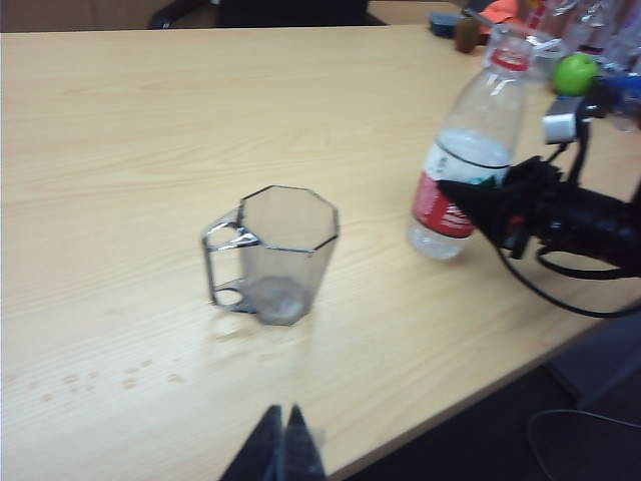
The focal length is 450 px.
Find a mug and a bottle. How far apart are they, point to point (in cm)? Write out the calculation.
Mug: at (285, 225), depth ≈ 39.5 cm
Bottle: at (473, 147), depth ≈ 40.8 cm
Difference across the image ≈ 18.1 cm
Depth difference = 40.8 − 39.5 = 1.3 cm
Straight-line distance = √(difference across the image² + depth difference²) = √(18.1² + 1.3²) = 18.1 cm
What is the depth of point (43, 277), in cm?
39.7
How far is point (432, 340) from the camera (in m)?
0.42
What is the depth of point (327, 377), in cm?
37.5
